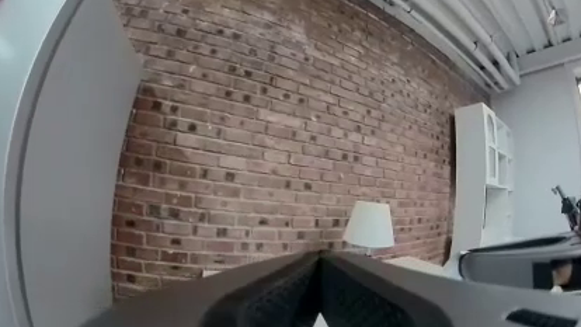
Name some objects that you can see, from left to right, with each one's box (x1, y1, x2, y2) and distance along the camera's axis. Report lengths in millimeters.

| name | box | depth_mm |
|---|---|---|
| white table lamp | [342, 201, 394, 250] | 777 |
| white shelf unit | [452, 104, 514, 260] | 1370 |

